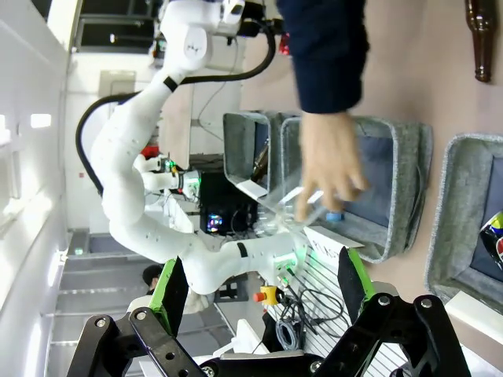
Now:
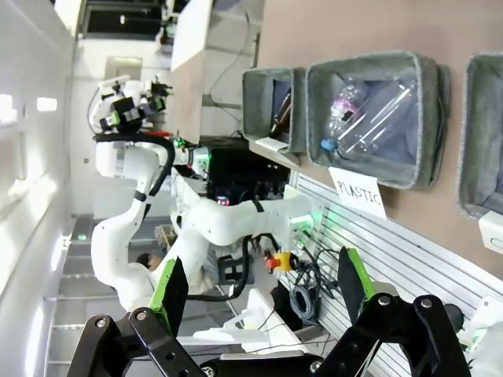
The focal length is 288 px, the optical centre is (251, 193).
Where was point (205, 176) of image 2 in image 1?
[196, 200]
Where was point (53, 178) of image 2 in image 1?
[48, 194]
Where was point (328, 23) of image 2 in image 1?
hidden
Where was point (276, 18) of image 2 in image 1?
[258, 51]
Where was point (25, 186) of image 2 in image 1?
[20, 205]
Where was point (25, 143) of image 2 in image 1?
[19, 162]
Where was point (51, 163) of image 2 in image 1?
[46, 179]
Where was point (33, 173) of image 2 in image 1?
[28, 191]
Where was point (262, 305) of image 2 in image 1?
[250, 336]
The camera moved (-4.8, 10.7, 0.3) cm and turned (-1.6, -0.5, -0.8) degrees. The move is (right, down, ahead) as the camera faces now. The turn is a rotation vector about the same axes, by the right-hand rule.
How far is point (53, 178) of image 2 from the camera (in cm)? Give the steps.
In image 1: (48, 194)
Lens distortion: too large to triangulate
Estimated depth: about 395.7 cm
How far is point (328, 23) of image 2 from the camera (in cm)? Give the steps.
In image 1: hidden, so can't triangulate
Estimated depth: about 64.9 cm
